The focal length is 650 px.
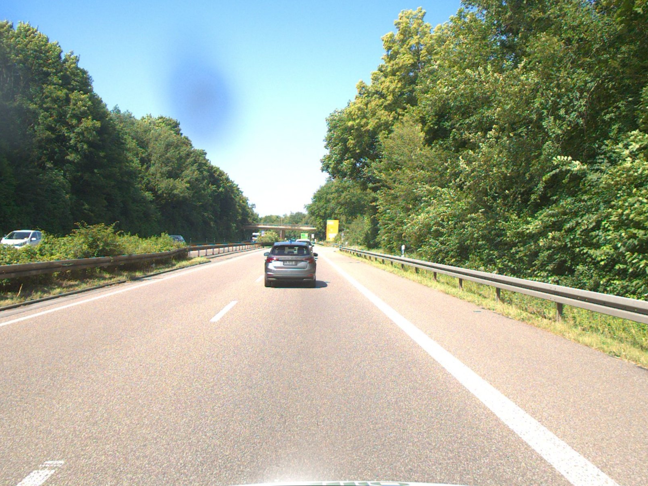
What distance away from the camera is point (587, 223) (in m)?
14.4

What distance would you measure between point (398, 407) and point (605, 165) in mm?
12263

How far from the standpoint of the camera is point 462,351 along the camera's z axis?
9.20 metres

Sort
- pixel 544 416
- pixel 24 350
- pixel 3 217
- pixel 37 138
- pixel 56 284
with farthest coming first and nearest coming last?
pixel 37 138 > pixel 3 217 > pixel 56 284 > pixel 24 350 > pixel 544 416

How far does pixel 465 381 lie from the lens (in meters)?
7.26

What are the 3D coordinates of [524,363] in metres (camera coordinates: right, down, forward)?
(2.55, 1.46, 8.32)

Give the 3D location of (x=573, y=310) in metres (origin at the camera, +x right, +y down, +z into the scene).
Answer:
(5.35, 1.39, 14.05)

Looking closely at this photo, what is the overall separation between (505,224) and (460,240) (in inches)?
261

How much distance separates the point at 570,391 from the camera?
22.3ft

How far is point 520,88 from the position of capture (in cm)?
1520

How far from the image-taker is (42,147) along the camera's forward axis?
210ft

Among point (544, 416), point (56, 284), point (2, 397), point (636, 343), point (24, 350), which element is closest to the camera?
point (544, 416)

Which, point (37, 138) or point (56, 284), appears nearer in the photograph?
point (56, 284)

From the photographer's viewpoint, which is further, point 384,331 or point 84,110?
point 84,110

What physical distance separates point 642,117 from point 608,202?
1.86 meters

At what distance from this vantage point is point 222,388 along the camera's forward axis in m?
6.81

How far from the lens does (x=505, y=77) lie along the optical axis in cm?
1539

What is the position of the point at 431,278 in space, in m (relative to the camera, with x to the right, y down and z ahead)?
(4.07, 1.29, 24.72)

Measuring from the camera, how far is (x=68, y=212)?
6195 centimetres

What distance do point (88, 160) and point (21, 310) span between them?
60062mm

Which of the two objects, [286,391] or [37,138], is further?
[37,138]

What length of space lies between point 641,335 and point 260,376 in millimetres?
6417

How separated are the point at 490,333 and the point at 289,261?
10.0 metres
